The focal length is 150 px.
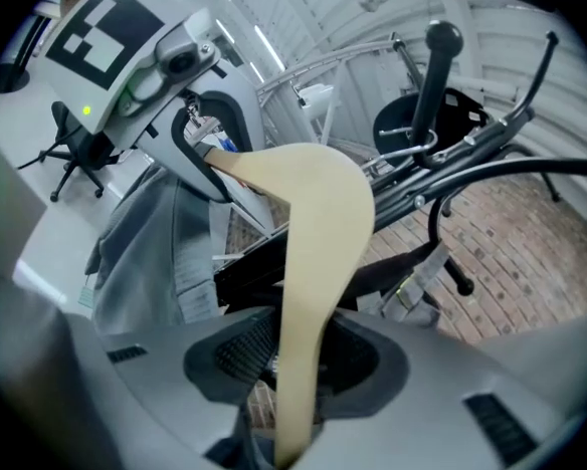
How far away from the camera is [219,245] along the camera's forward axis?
40.30 inches

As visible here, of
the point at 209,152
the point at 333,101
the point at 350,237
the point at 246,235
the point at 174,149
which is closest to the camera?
the point at 350,237

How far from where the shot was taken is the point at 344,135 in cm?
108.2

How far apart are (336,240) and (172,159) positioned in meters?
0.14

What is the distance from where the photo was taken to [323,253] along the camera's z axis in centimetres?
7.1

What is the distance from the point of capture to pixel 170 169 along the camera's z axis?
0.331ft

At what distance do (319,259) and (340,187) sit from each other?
3.8 cm

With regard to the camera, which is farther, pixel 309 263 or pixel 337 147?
pixel 337 147

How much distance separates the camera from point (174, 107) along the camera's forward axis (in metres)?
0.08

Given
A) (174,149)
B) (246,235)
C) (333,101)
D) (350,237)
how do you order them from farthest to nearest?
(246,235) > (333,101) > (174,149) > (350,237)

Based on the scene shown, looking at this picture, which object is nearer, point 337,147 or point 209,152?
point 209,152

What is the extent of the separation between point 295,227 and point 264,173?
0.05m

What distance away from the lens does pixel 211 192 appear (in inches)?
4.94

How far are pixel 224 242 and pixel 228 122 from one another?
108.6 cm

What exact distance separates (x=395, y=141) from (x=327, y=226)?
258 millimetres

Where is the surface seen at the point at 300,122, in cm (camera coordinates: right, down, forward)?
(2.7, -49.3, 56.7)

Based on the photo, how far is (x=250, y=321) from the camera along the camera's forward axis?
2.91 inches

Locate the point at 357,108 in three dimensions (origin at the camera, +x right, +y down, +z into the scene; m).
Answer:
(0.385, -0.762, 0.711)

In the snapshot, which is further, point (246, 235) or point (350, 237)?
point (246, 235)

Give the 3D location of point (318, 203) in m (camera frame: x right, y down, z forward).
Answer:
(0.013, -0.016, 0.077)

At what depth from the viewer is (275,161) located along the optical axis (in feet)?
0.32

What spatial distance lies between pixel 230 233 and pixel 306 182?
4.184 feet

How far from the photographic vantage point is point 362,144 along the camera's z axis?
0.94m
